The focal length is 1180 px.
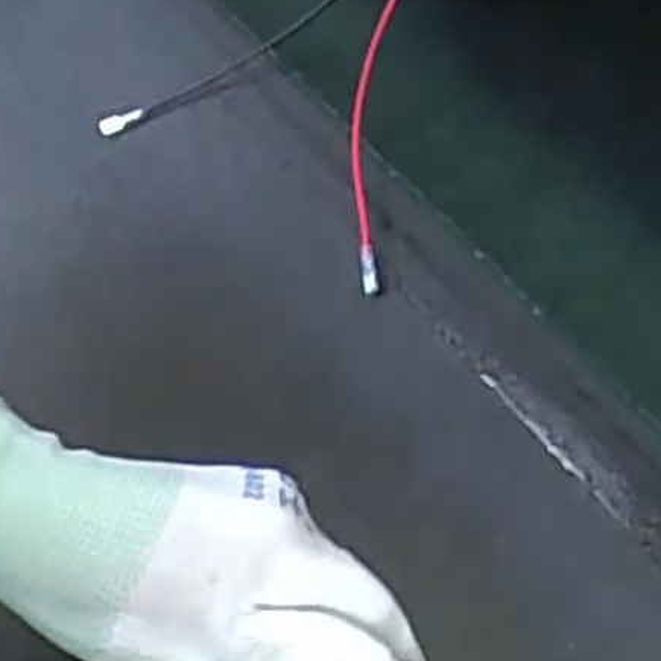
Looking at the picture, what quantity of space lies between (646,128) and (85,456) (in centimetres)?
36.3

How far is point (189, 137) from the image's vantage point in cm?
66.0

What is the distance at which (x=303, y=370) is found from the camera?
0.55m

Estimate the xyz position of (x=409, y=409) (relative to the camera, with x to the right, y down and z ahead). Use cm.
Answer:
(3.5, 3.5, 52.5)

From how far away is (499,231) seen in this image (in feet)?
1.92

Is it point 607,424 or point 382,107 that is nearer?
point 607,424

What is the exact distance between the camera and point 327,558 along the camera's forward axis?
14.30 inches

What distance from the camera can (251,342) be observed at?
1.867 feet

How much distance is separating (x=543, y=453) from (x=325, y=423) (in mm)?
100

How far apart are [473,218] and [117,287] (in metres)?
0.18

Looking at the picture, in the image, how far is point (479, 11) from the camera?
671 millimetres

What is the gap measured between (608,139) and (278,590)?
35.1 centimetres

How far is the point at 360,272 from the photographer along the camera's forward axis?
0.56 metres

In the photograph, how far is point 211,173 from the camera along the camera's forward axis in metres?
0.65

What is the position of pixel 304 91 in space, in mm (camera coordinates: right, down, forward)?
(-14, -132, 652)

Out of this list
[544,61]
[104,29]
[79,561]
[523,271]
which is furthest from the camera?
[104,29]

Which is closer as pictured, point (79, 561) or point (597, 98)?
point (79, 561)

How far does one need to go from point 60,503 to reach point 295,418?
0.20 m

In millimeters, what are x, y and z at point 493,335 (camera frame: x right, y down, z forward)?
(74, 2, 534)

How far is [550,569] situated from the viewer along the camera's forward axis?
0.46 metres

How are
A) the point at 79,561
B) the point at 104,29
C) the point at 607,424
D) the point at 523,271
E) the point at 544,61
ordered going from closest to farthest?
the point at 79,561 → the point at 607,424 → the point at 523,271 → the point at 544,61 → the point at 104,29

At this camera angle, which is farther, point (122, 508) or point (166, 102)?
point (166, 102)

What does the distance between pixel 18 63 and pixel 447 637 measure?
0.45 meters
